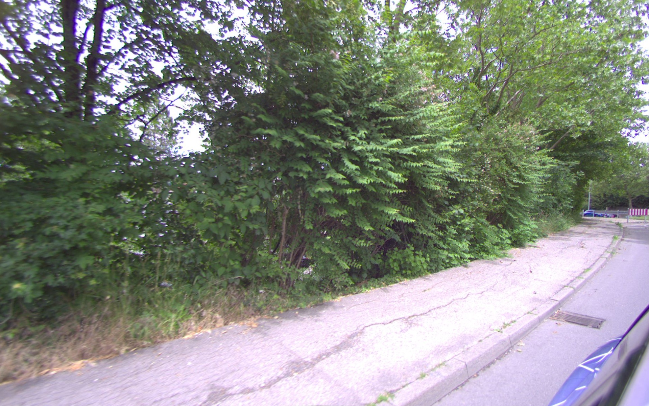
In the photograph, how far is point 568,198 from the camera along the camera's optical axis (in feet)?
60.0

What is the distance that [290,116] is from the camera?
4.69 meters

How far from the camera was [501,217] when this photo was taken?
10134mm

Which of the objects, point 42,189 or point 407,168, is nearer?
point 42,189

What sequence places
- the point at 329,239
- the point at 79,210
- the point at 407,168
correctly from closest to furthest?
the point at 79,210
the point at 329,239
the point at 407,168

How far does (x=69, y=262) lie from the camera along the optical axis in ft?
21.4

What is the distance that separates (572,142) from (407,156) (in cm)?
2376

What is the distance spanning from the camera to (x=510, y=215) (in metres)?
9.64

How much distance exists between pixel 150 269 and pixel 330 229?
106 ft

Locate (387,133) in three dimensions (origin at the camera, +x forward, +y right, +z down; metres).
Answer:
(5.10, 1.03, -0.96)

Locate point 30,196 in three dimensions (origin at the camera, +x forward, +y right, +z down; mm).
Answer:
(3034, -2617, -27)

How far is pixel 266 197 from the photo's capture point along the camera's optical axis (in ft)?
14.9

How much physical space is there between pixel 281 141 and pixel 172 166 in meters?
1.38

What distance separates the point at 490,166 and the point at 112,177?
7926 mm

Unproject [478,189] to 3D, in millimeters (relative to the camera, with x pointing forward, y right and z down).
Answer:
(8500, 4006, -224)

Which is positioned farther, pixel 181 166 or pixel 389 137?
pixel 389 137

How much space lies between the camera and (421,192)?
6.45m

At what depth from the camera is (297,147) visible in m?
4.32

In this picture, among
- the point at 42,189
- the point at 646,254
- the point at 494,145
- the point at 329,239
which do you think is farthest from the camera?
the point at 646,254

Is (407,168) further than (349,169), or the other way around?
(407,168)

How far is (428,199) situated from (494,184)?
298 centimetres

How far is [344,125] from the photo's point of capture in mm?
4569

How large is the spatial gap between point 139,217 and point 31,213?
95 cm
